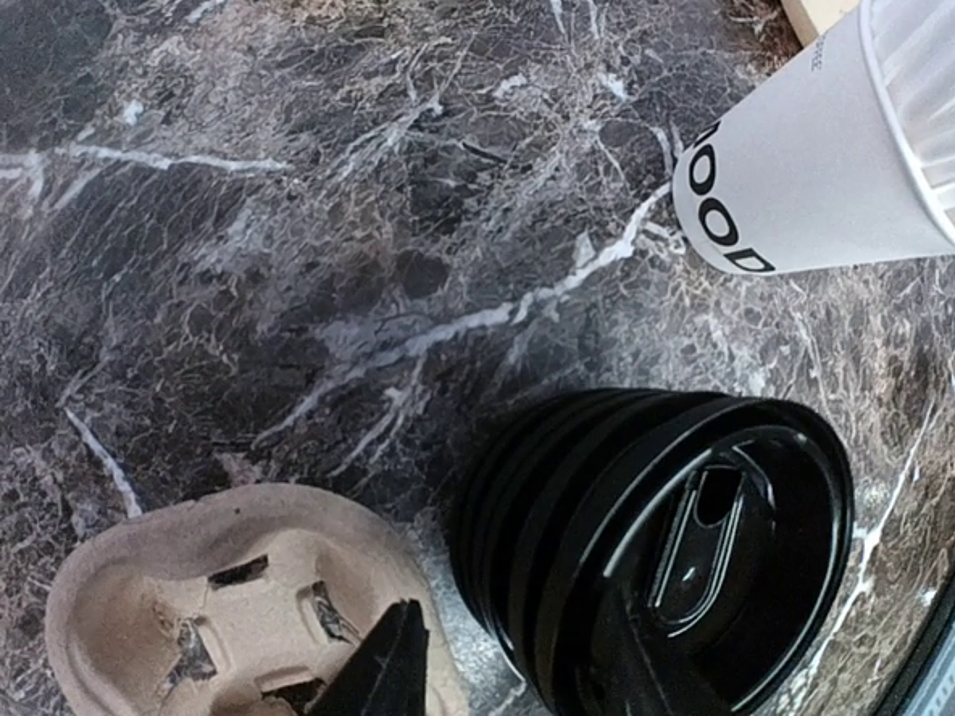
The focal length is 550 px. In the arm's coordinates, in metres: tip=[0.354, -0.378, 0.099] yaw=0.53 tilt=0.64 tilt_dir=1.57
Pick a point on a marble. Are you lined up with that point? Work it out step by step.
Marble: at (334, 192)
Where the gripper would land, going straight down: (424, 530)
Gap right in the image ~ -0.030 m
Gap up in the image ~ 0.108 m
Image right, in the arm's axes = (cos(yaw), sin(yaw)) = (cos(0.53), sin(0.53)) = (0.863, 0.506)
Image up, in the arm's axes = (-sin(yaw), cos(yaw)) = (-0.506, 0.863)
Move = gap right * image right + gap up * image up = -0.030 * (0.863, 0.506) + 0.108 * (-0.506, 0.863) = (-0.081, 0.078) m
New position = tip + move = (0.354, -0.378) + (-0.081, 0.078) = (0.273, -0.300) m
Distance to move = sqrt((-0.081)**2 + 0.078**2) = 0.112 m
Lined up (within 0.02 m)? 0.112 >= 0.02, so no
